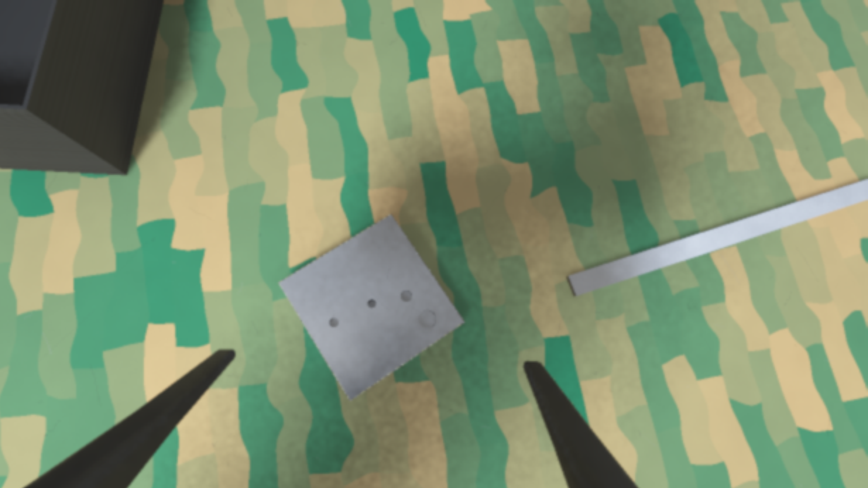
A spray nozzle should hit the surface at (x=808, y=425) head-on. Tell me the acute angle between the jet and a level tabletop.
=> 90°
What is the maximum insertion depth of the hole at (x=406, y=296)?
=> 4 mm
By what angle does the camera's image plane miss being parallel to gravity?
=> 74°
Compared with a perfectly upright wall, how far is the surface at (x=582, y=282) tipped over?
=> 90°
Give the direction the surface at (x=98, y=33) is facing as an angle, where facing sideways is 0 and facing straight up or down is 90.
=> 0°
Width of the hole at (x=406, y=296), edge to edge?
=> 7 mm
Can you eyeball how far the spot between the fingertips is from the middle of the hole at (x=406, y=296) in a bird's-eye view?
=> 36 mm
